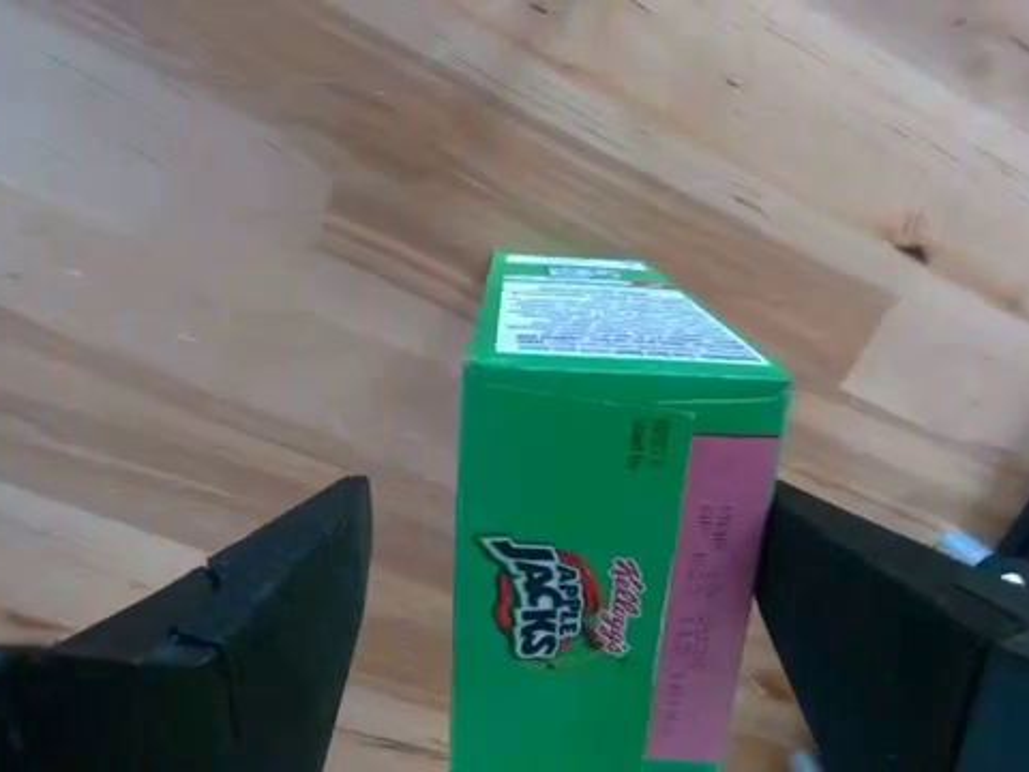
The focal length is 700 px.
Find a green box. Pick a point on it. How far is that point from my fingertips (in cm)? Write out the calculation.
Where the fingertips would meet: at (566, 506), depth ≈ 10.9 cm
Green box: at (627, 404), depth ≈ 8.7 cm
Forward = object depth - fingertip depth = 8.7 - 10.9 = -2.2 cm
Right of the fingertips ≈ 0.5 cm
Down from the fingertips ≈ -1.6 cm
Straight-line distance = sqrt(forward^2 + right^2 + down^2) = sqrt((-2.2)^2 + 0.5^2 + (-1.6)^2) = 2.8 cm
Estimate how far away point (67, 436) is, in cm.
20.9
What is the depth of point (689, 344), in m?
0.101
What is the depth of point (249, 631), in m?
0.064
